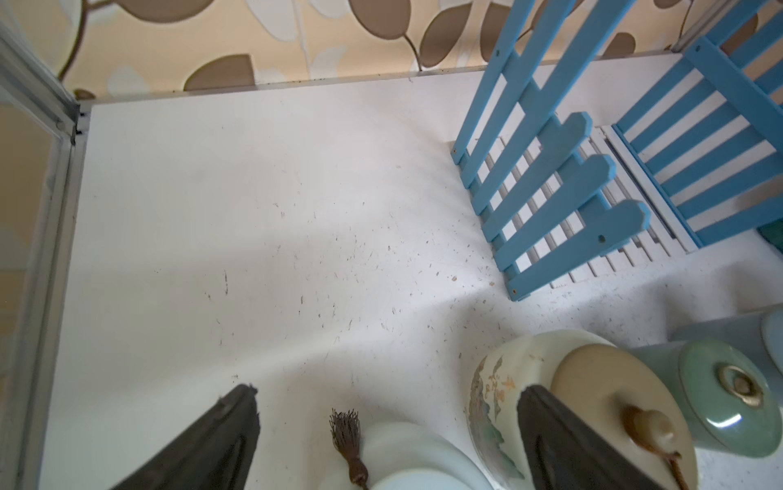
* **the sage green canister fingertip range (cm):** 27.3
